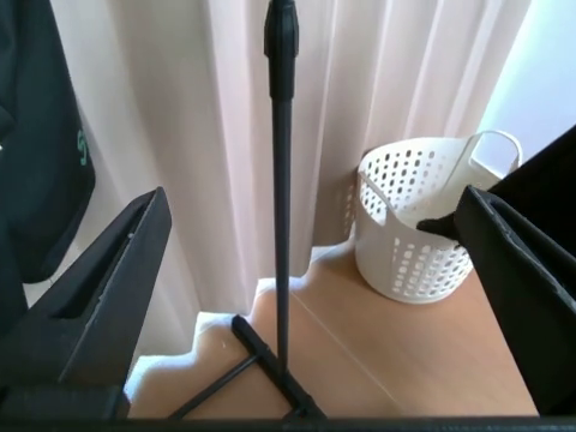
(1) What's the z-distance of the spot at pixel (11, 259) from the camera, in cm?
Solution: Close to 32 cm.
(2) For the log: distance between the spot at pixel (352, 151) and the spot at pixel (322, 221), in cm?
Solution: About 24 cm, straight-line.
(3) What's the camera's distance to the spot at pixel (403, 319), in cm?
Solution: I'd estimate 108 cm.
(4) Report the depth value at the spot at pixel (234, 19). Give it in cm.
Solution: That's 60 cm.
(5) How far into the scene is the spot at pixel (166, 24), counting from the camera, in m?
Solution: Roughly 0.52 m.
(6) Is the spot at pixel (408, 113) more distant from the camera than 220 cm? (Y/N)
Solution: N
